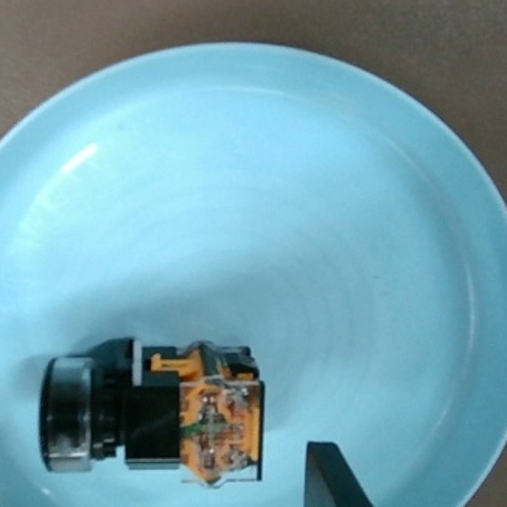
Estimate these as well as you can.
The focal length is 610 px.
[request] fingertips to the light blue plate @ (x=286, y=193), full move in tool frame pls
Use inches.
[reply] Right: 1.9 inches / up: 3.0 inches / forward: 1.2 inches
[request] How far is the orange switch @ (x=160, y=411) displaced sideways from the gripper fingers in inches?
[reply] Right: 0.4 inches
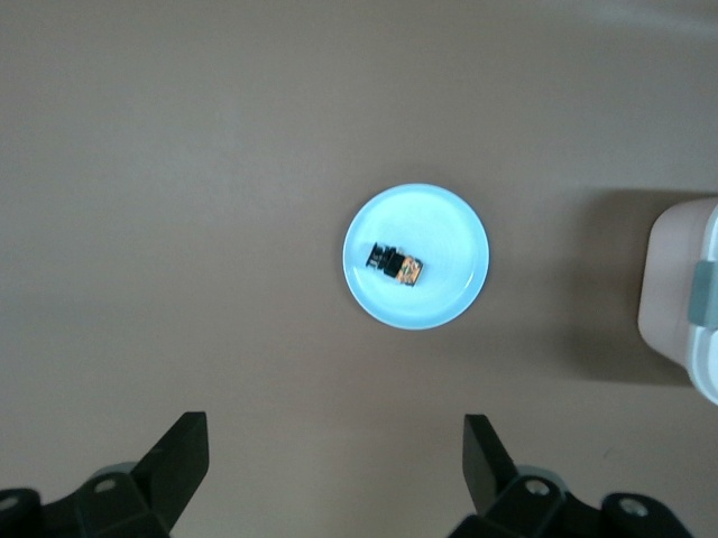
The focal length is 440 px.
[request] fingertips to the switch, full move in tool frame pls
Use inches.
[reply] Right: 2.0 inches / up: 1.6 inches / forward: 15.1 inches
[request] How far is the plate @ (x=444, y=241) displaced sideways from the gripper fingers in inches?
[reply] Right: 4.6 inches
